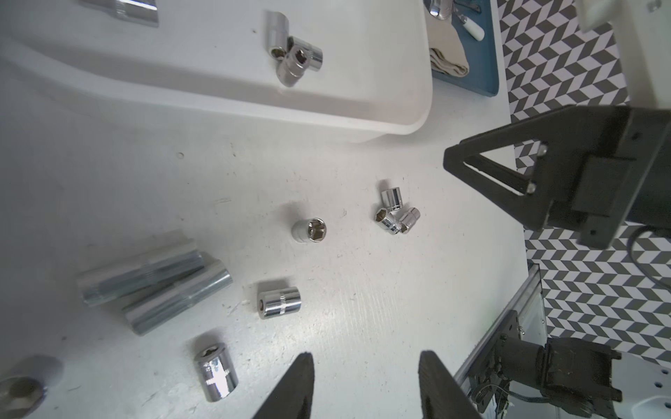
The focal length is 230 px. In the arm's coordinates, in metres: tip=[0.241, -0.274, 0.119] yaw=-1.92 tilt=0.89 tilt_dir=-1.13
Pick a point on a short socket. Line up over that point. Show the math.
Short socket: at (279, 303)
Spot straight below the gripper: (269, 311)
Error right in the image ≈ 0.007 m
Error up in the image ≈ 0.005 m
Image right, in the arm's axes = (cos(yaw), sin(yaw)) = (cos(-1.92), sin(-1.92)) = (-0.342, -0.940)
Image up, in the arm's axes = (-sin(yaw), cos(yaw)) = (0.940, -0.342)
Move = error right × image right + error up × image up = 0.007 × (-0.342, -0.940) + 0.005 × (0.940, -0.342) = (0.002, -0.008) m
Goal = tip + move = (0.241, -0.274) + (0.002, -0.008) = (0.243, -0.282) m
Length of the move = √(0.002² + (-0.008)²) = 0.008 m
Lined up to begin with (within 0.02 m)? 0.008 < 0.02, so yes
